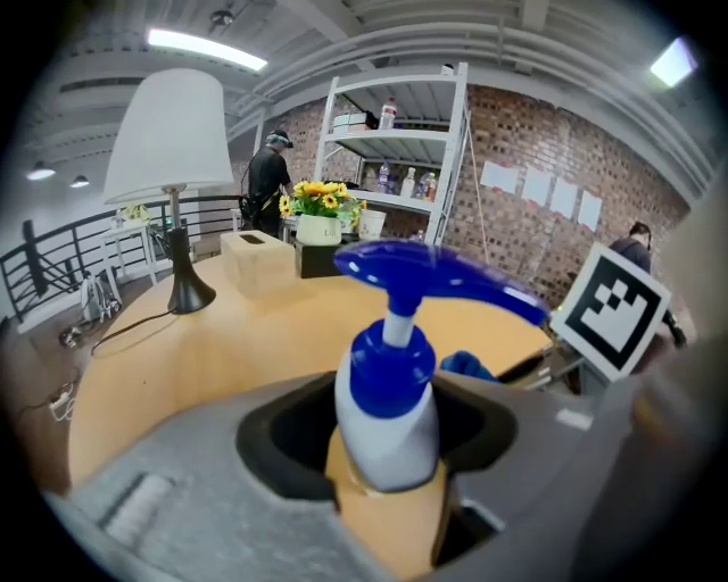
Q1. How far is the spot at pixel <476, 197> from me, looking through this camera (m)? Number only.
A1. 1.195

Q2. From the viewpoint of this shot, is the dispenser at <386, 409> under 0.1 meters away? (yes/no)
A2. yes

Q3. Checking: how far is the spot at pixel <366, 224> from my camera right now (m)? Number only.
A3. 0.451

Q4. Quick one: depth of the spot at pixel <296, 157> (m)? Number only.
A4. 1.882

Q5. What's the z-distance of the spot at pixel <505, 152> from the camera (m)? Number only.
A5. 0.953

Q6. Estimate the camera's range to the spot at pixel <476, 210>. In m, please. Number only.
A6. 1.228

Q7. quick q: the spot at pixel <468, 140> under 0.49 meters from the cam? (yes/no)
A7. no

